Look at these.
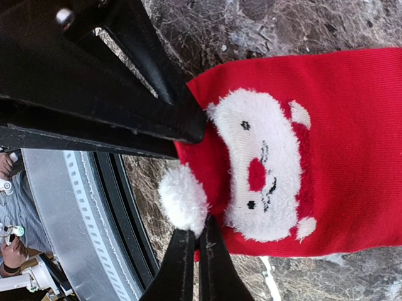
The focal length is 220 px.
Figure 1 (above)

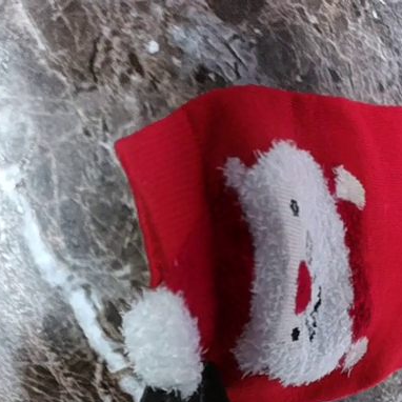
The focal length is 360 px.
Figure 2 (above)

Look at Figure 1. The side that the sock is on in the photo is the right.
